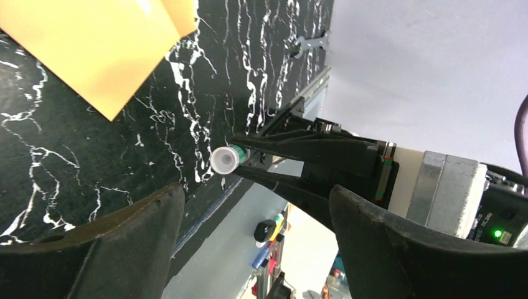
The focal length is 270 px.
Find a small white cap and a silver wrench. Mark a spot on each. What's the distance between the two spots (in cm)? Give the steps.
Small white cap: at (224, 156), depth: about 19.4 cm
Silver wrench: at (305, 43), depth: about 56.5 cm
Offset across the image: about 26.1 cm
Depth offset = 56.5 - 19.4 = 37.1 cm
Total distance = sqrt(offset across the image^2 + depth offset^2) = sqrt(26.1^2 + 37.1^2) = 45.4 cm
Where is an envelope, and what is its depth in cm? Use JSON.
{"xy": [101, 40], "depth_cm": 20.9}
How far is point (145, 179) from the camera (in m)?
0.303
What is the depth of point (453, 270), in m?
0.052
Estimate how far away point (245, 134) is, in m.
0.481
